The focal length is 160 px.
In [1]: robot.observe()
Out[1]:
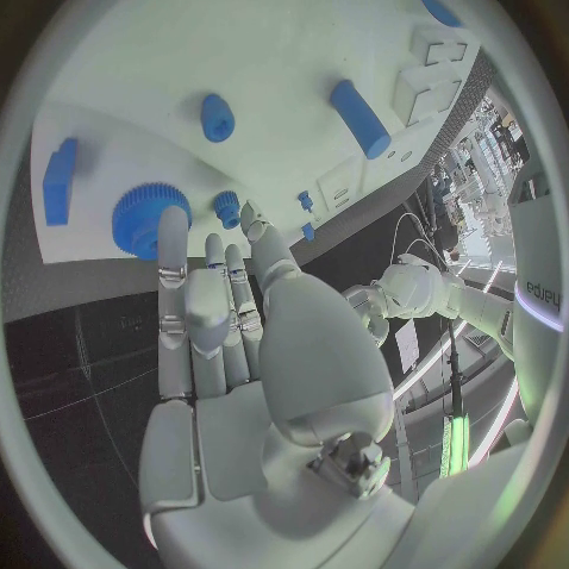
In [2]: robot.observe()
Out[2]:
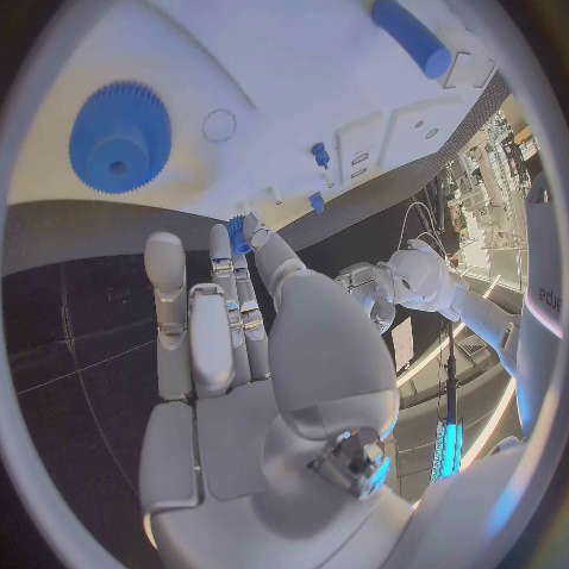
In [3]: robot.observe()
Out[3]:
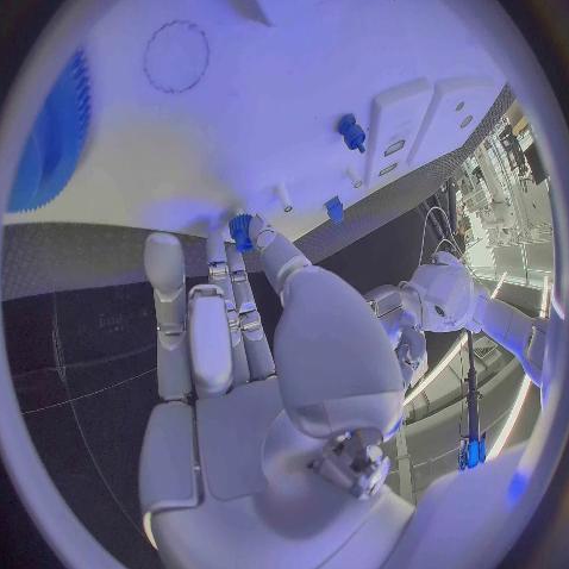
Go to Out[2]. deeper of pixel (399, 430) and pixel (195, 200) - pixel (399, 430)
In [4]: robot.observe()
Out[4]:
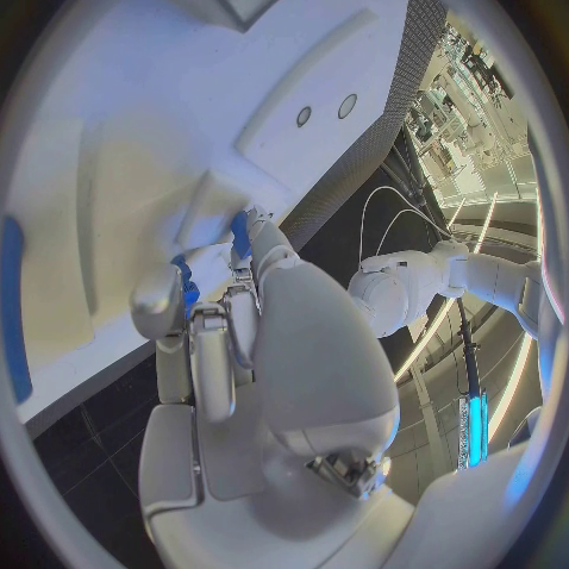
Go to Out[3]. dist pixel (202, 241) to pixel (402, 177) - 304 millimeters
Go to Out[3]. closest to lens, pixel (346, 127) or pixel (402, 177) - pixel (346, 127)
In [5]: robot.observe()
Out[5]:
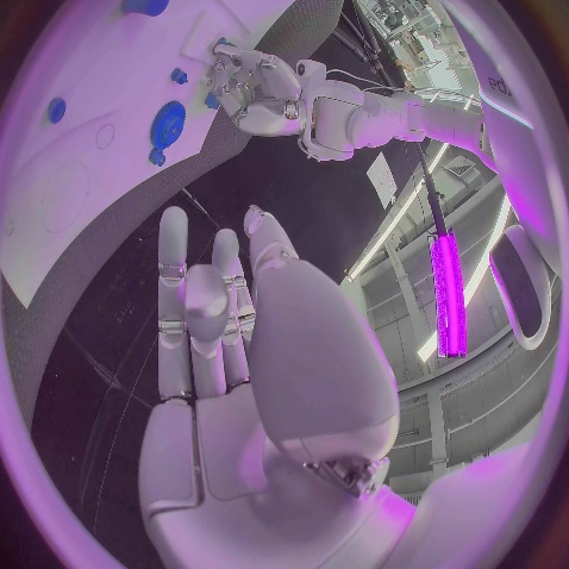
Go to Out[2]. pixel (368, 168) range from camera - 195 millimeters
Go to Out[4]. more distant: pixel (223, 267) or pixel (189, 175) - pixel (223, 267)
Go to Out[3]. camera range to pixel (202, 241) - 157 millimeters
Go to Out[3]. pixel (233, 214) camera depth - 130 millimeters
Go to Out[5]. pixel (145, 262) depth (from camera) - 616 millimeters
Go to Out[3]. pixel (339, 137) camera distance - 95 millimeters
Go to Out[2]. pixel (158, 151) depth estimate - 63 millimeters
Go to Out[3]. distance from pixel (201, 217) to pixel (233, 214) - 28 millimeters
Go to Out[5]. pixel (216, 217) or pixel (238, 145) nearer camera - pixel (238, 145)
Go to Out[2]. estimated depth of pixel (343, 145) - 135 millimeters
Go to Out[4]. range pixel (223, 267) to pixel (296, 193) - 122 millimeters
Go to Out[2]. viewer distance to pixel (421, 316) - 1048 millimeters
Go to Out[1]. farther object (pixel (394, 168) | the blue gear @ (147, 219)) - pixel (394, 168)
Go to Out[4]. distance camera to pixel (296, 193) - 186 millimeters
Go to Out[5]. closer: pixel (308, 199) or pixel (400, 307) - pixel (308, 199)
